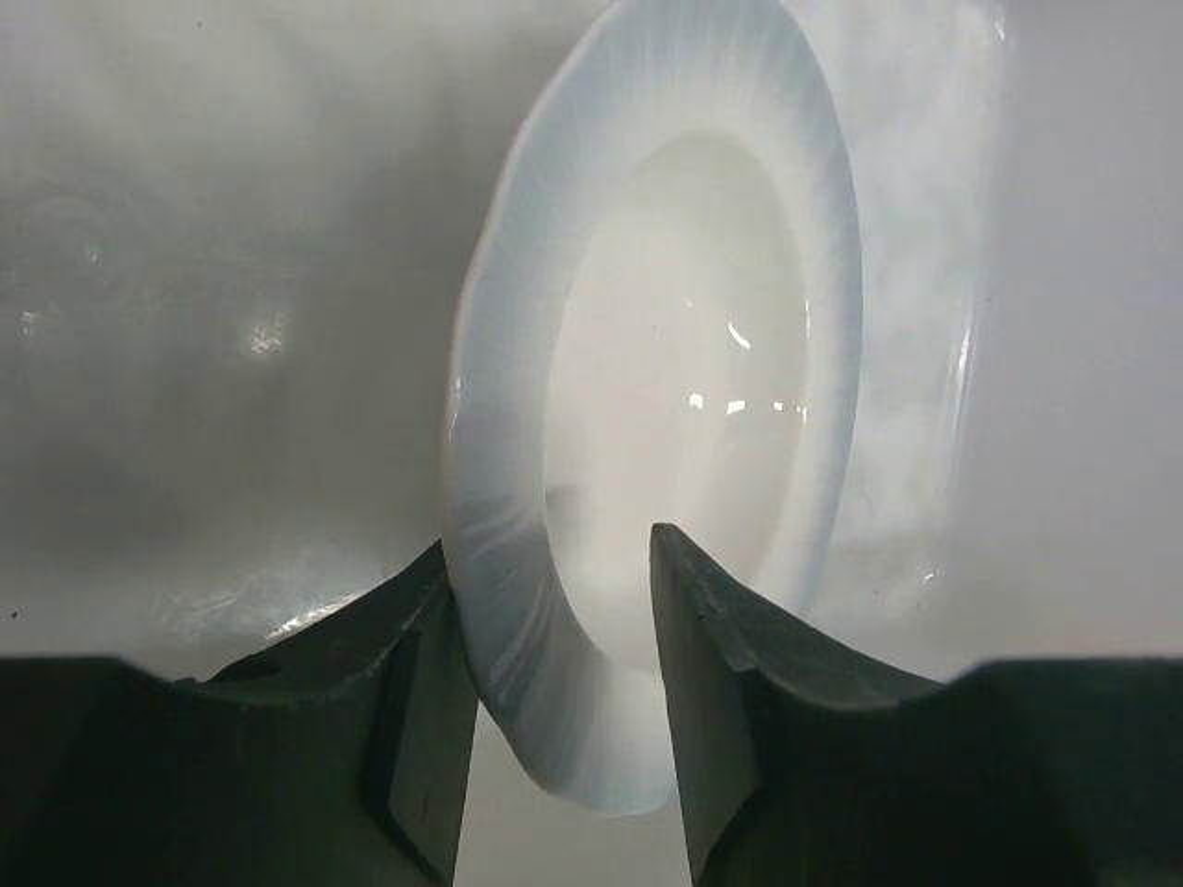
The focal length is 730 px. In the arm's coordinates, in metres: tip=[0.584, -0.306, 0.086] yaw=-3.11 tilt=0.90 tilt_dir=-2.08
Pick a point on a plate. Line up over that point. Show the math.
Plate: at (647, 368)
Going straight down, the gripper lands at: (462, 492)
Offset right in the picture: about 0.048 m
Offset up in the picture: about 0.032 m
Picture right, in the arm's axes = (cos(yaw), sin(yaw)) = (cos(-3.11), sin(-3.11)) = (-1.000, -0.032)
Picture up, in the arm's axes = (-sin(yaw), cos(yaw)) = (0.032, -1.000)
Move = offset right * picture right + offset up * picture up = 0.048 * (-1.000, -0.032) + 0.032 * (0.032, -1.000) = (-0.047, -0.034) m
New position = tip + move = (0.584, -0.306) + (-0.047, -0.034) = (0.537, -0.340) m
Distance to move = sqrt((-0.047)^2 + (-0.034)^2) = 0.058 m
Already lined up (within 0.02 m)? 0.058 >= 0.02, so no
